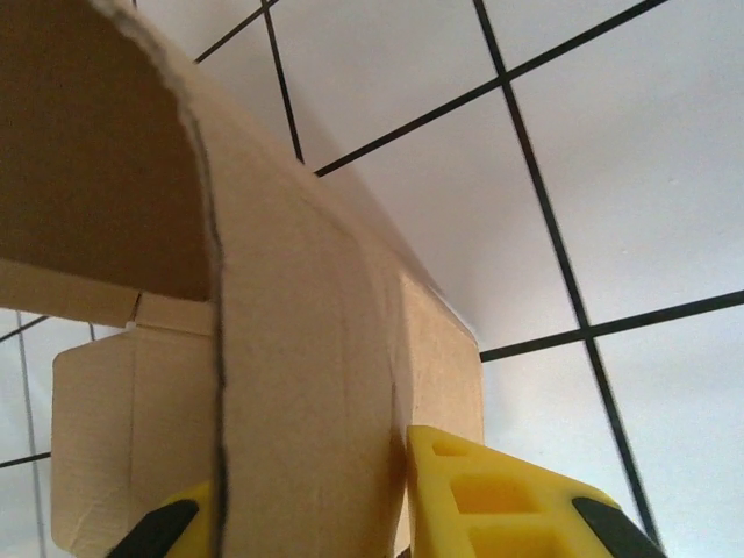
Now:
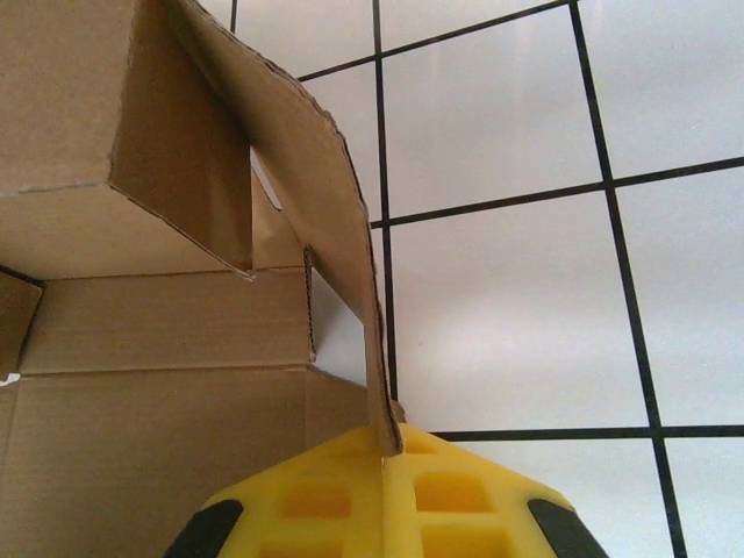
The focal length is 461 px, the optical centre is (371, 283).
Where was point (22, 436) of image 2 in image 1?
[58, 447]
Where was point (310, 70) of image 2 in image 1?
[210, 43]
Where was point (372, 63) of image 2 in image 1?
[261, 16]
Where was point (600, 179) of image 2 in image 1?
[494, 75]
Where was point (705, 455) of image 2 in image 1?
[637, 348]
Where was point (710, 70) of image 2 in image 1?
out of view
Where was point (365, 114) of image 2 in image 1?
[266, 74]
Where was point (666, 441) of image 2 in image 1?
[598, 341]
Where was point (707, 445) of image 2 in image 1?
[638, 338]
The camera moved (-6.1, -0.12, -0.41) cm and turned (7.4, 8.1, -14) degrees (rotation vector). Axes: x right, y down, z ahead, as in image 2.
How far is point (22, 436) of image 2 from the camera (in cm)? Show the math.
Same point in image 1: (58, 447)
Lens distortion: small
With the camera's turn undone = (58, 447) rotated by (-7.4, -8.1, 14) degrees = (-113, 437)
Disparity in x = -113 − 22 = -135 px
Pixels from centre = -113 − 371 = -484 px
Depth = (focal length × move right − pixels from centre × move ahead) ÷ disparity = (461 × (-6.1) − (-484) × (-0.41)) ÷ (-135) = (-2812.1 − 198.44) ÷ (-135) = -3010.54 ÷ (-135) = 22.3 cm
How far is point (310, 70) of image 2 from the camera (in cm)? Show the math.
Same point in image 1: (210, 43)
Lens distortion: small
With the camera's turn undone = (210, 43) rotated by (-7.4, -8.1, 14) degrees = (203, 66)
Disparity in x = 203 − 310 = -107 px
Pixels from centre = 203 − 371 = -168 px
Depth = (focal length × move right − pixels from centre × move ahead) ÷ disparity = (461 × (-6.1) − (-168) × (-0.41)) ÷ (-107) = (-2812.1 − 68.88) ÷ (-107) = -2880.98 ÷ (-107) = 26.9 cm
